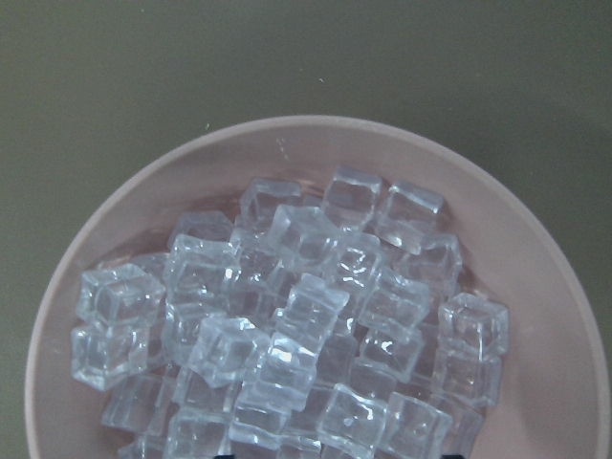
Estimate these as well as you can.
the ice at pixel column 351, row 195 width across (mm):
22
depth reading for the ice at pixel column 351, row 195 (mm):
193
